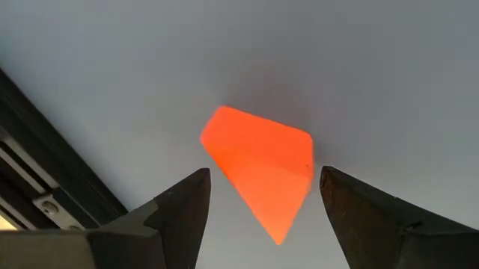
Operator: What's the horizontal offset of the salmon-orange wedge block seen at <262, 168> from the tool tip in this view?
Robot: Left 0.1 in.
